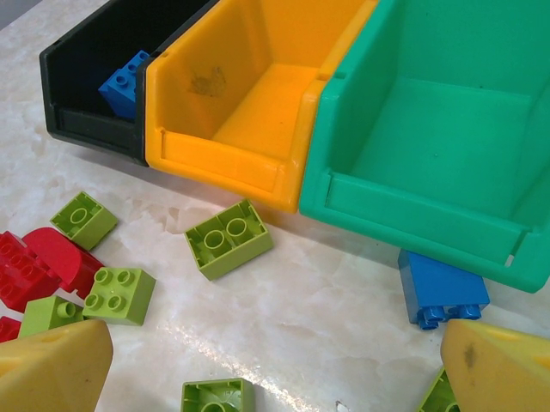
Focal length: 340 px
Prompt: Point column 547, row 305 or point column 96, row 163, which one's closer?
Response: Point column 547, row 305

Prompt: So how far away from us is point column 271, row 233 in this picture?
Response: 23.3 centimeters

Prompt: How much distance separates the camera from point column 147, row 210?
Response: 26.5 centimeters

Prompt: Could you tell me how far apart point column 271, row 233 and point column 547, row 305 really are?
Response: 16.1 centimeters

Prompt: If you measured straight from point column 147, row 210 to point column 432, row 229 with a ruler, what would you get?
Response: 20.4 centimeters

Prompt: How much distance separates the camera from point column 24, row 293?
Response: 22.3 centimeters

Prompt: distance from point column 96, row 163 to point column 24, row 293?
Response: 13.0 centimeters

Prompt: From where this photo was taken, how far away is point column 432, row 229?
Response: 16.5 centimeters

